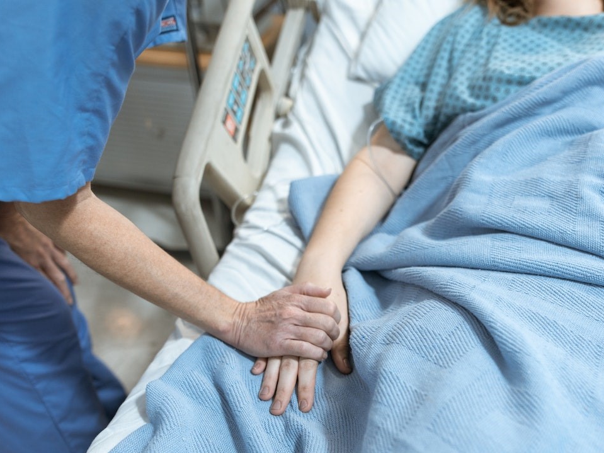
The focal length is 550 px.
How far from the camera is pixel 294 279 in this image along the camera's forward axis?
3.32ft

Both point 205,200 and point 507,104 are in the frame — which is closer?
point 507,104

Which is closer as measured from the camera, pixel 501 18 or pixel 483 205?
pixel 483 205

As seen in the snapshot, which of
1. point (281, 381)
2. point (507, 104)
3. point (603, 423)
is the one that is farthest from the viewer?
point (507, 104)

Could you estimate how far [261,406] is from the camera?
81cm

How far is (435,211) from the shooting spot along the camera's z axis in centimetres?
103

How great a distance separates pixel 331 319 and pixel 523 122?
534 millimetres

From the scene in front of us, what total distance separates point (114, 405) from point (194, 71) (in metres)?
0.90

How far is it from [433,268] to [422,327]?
0.13 m

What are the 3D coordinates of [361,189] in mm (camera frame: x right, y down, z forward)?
(123, -76, 1135)

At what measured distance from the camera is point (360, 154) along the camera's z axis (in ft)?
4.01

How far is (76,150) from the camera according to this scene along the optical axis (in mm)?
617

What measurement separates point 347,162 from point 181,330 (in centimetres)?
60

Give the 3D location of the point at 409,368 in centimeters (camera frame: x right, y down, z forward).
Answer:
(14, 18, 70)

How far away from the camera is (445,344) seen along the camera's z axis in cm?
71

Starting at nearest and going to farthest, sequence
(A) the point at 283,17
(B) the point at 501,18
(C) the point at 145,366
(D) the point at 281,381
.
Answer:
(D) the point at 281,381 < (B) the point at 501,18 < (C) the point at 145,366 < (A) the point at 283,17

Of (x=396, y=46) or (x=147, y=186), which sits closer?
(x=396, y=46)

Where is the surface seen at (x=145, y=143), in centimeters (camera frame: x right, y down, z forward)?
(-58, -31, 209)

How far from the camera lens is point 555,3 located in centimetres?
126

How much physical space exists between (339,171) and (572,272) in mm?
707

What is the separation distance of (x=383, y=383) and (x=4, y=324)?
0.67 meters

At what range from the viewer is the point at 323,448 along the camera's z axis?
73cm

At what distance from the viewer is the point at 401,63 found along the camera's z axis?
57.3 inches
